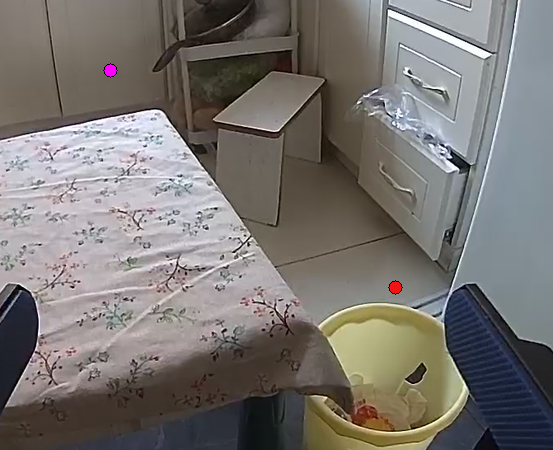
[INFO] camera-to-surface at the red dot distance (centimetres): 109
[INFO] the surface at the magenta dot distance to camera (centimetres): 152
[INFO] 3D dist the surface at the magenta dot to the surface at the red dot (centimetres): 110
